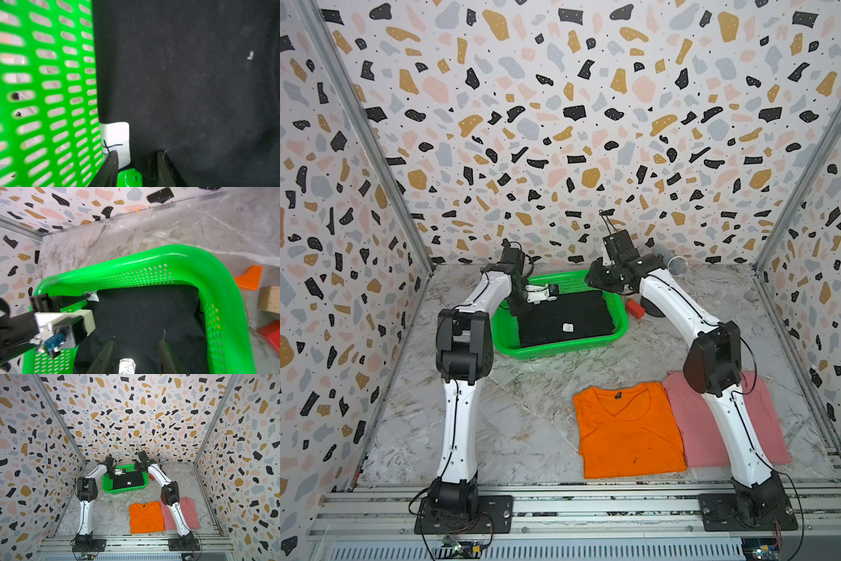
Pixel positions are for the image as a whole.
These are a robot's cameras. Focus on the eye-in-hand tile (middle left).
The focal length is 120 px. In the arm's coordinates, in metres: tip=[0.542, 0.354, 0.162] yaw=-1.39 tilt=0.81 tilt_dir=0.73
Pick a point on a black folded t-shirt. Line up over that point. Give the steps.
Black folded t-shirt: pixel (144, 316)
Spot straight below the gripper: (170, 327)
Offset right in the image ≈ -0.042 m
Offset up in the image ≈ 0.013 m
Image right, in the arm's axes = (cos(yaw), sin(yaw)) = (cos(-1.39), sin(-1.39)) = (0.180, -0.984)
Image up, in the arm's axes = (-sin(yaw), cos(yaw)) = (0.984, 0.180)
Move = offset right × image right + offset up × image up = -0.042 × (0.180, -0.984) + 0.013 × (0.984, 0.180) = (0.005, 0.044) m
New position = tip + move = (0.542, 0.354) + (0.005, 0.044) = (0.547, 0.398) m
Distance to move = √(0.005² + 0.044²) = 0.044 m
Lined up before the move (within 0.02 m)? 0.044 ≥ 0.02, so no
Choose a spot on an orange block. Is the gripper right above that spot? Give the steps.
Orange block: pixel (248, 279)
Spot straight below the gripper: (170, 327)
Offset right in the image ≈ 0.101 m
Offset up in the image ≈ 0.062 m
Image right, in the arm's axes = (cos(yaw), sin(yaw)) = (cos(-1.39), sin(-1.39)) = (0.180, -0.984)
Image up, in the arm's axes = (-sin(yaw), cos(yaw)) = (0.984, 0.180)
Move = offset right × image right + offset up × image up = 0.101 × (0.180, -0.984) + 0.062 × (0.984, 0.180) = (0.079, -0.088) m
New position = tip + move = (0.542, 0.354) + (0.079, -0.088) = (0.621, 0.266) m
Distance to move = √(0.079² + (-0.088)²) = 0.118 m
Lined up (within 0.02 m)? 0.118 ≥ 0.02, so no
